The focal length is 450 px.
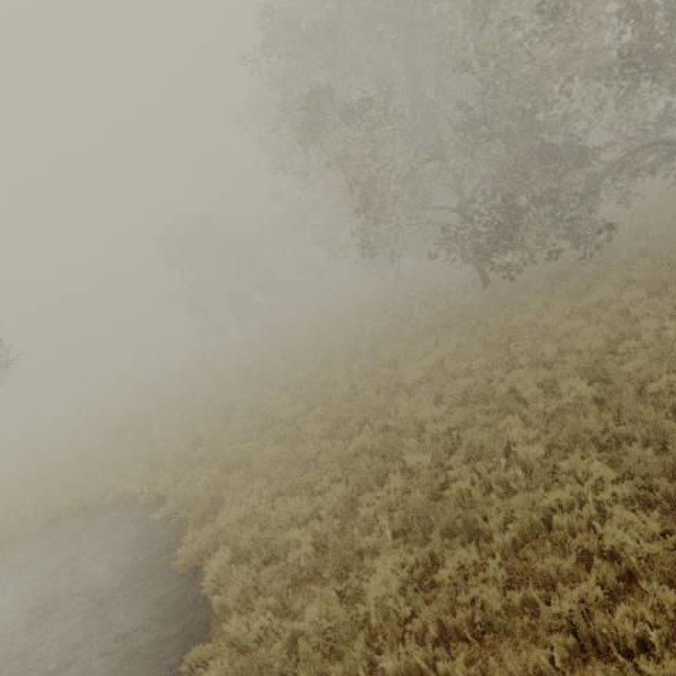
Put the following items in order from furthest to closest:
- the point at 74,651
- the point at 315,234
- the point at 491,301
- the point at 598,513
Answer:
the point at 315,234 → the point at 491,301 → the point at 74,651 → the point at 598,513

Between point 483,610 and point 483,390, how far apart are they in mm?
5299

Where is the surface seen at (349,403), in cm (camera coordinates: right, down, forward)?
(34, 190, 1340)

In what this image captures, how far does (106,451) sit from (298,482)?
14.7m

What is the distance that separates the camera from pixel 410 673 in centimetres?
486

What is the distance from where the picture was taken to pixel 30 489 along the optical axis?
59.2 feet

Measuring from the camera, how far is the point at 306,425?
12402mm

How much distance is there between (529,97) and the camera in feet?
49.9

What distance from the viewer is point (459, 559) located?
5.41 metres

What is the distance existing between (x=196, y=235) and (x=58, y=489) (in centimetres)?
3141

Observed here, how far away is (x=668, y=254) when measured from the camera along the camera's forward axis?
1494cm

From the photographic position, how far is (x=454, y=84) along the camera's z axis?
20.9m

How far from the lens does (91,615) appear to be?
8.77m

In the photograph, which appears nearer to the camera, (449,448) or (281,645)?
(281,645)

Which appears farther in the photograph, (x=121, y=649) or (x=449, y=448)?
(x=449, y=448)

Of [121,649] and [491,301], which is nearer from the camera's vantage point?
[121,649]

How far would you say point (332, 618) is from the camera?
5.85 m

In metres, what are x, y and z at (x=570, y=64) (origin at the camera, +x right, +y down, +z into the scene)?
(8.51, -10.03, 16.22)

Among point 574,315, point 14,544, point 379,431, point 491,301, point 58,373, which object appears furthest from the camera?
point 58,373

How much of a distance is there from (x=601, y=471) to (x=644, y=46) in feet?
38.5

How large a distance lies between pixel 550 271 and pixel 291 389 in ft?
38.8
